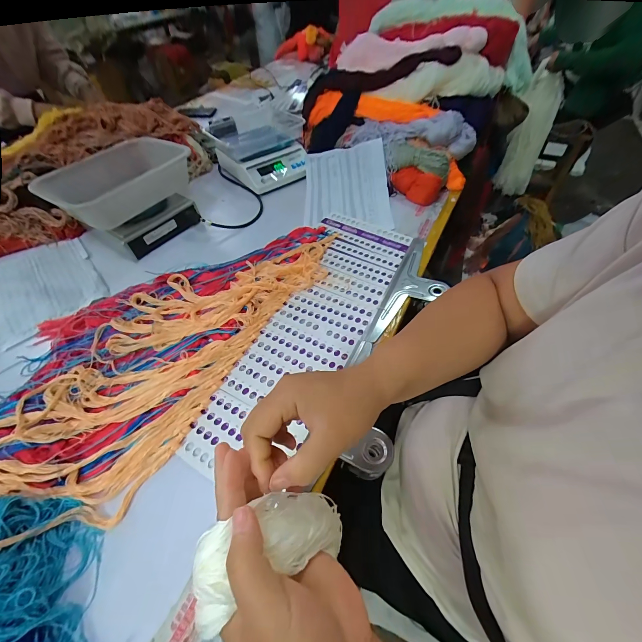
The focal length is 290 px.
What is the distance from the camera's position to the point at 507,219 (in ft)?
4.33

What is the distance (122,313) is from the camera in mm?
522

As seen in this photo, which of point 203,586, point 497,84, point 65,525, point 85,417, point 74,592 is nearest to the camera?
point 203,586

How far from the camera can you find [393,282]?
1.790 ft

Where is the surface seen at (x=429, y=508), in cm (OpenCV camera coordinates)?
(11.5, 19.7, 30.7)

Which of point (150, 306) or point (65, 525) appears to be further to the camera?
point (150, 306)

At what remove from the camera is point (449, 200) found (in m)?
0.70

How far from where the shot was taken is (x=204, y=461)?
376mm

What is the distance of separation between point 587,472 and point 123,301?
0.64 metres

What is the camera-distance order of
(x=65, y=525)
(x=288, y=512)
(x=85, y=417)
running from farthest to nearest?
(x=85, y=417) → (x=65, y=525) → (x=288, y=512)

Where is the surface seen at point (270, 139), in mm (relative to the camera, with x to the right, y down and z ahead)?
(-137, -492, 792)

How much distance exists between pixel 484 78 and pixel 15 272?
1.13 m

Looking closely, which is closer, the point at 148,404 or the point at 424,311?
the point at 424,311

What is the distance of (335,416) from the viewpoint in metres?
0.21

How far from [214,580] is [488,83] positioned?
40.22 inches

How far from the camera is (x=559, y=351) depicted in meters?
0.22

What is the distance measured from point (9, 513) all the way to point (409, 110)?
1.02m

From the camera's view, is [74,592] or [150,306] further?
[150,306]

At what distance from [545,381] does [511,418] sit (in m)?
0.04

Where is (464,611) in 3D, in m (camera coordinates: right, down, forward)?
(0.138, 0.280, 0.281)

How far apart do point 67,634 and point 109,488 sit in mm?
124

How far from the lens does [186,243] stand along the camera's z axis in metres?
0.68

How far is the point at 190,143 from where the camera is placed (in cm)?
83.5
